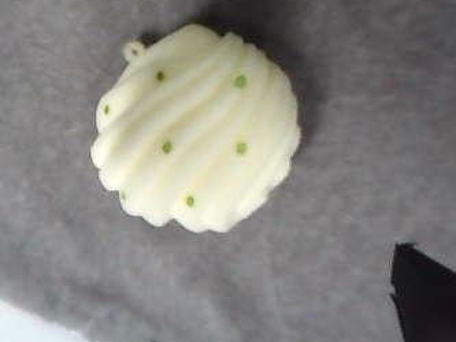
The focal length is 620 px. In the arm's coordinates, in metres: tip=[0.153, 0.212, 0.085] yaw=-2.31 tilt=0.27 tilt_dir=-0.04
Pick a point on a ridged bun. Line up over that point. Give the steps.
Ridged bun: pixel (199, 126)
Spot straight below the gripper: (214, 211)
Offset right in the picture ≈ -0.005 m
Offset up in the picture ≈ 0.021 m
Picture right, in the arm's axes = (cos(yaw), sin(yaw)) = (cos(-2.31), sin(-2.31)) = (-0.674, -0.739)
Picture up, in the arm's axes = (-sin(yaw), cos(yaw)) = (0.739, -0.674)
Move = offset right × picture right + offset up × picture up = -0.005 × (-0.674, -0.739) + 0.021 × (0.739, -0.674) = (0.019, -0.010) m
New position = tip + move = (0.153, 0.212) + (0.019, -0.010) = (0.172, 0.202) m
Distance to move = √(0.019² + (-0.010)²) = 0.021 m
Lined up already (within 0.02 m)? 0.021 ≥ 0.02, so no
